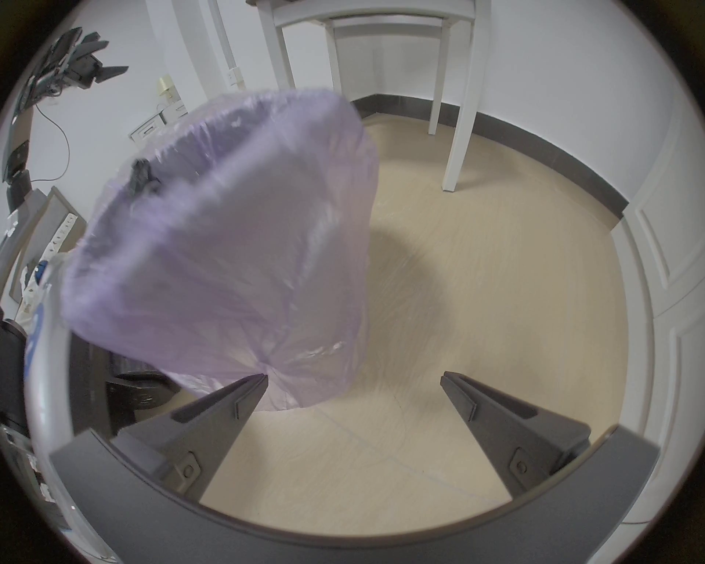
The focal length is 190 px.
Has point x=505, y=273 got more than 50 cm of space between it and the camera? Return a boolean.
false
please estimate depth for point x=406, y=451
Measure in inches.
7.1
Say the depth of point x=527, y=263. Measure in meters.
0.280
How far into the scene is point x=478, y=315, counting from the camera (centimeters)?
25.1
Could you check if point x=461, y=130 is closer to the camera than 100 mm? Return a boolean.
false
